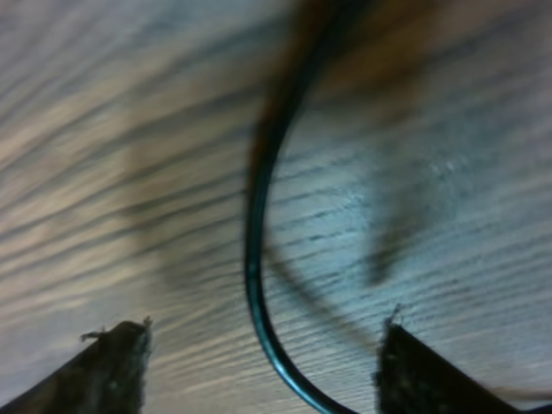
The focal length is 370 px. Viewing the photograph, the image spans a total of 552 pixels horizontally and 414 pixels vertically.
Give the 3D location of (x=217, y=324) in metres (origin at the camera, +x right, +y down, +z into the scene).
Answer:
(-0.019, 0.039, 0.123)

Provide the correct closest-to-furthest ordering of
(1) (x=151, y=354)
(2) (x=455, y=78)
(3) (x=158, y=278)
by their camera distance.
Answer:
(2) (x=455, y=78), (3) (x=158, y=278), (1) (x=151, y=354)

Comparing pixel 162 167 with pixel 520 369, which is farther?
pixel 520 369

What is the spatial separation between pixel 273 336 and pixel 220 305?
2.1 cm

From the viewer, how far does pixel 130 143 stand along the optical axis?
86 mm

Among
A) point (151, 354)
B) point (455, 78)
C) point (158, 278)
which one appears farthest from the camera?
point (151, 354)

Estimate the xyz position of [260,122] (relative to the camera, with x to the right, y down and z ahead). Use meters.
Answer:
(-0.003, -0.018, 0.080)

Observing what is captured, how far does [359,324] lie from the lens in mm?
115

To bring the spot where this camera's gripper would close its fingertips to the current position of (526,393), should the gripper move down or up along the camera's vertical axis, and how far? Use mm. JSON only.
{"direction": "down", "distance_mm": 29}

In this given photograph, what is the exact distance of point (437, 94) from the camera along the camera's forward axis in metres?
0.07

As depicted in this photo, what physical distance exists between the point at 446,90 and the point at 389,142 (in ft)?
0.05

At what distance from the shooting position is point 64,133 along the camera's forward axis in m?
0.09

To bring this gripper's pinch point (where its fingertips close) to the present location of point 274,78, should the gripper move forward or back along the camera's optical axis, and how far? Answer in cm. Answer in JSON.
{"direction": "back", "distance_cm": 2.1}

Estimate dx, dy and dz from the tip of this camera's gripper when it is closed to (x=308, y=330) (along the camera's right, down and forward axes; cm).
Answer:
(1.3, 0.5, 2.5)

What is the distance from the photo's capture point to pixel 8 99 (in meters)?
0.08

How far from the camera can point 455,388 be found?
0.207 ft

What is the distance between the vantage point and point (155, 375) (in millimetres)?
147

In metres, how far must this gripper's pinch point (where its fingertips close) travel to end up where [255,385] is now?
0.06

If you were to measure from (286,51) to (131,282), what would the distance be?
0.08 metres

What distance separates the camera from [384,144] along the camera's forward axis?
80 millimetres

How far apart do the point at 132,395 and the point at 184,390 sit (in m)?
0.07

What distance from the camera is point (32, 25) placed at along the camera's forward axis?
73 mm

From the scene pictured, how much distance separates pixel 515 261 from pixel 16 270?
14.6 centimetres

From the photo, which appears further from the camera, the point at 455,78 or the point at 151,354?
the point at 151,354

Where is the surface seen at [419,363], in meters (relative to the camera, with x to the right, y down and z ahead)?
(0.028, 0.031, 0.074)

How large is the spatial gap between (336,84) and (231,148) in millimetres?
27

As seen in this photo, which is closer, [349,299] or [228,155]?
[228,155]
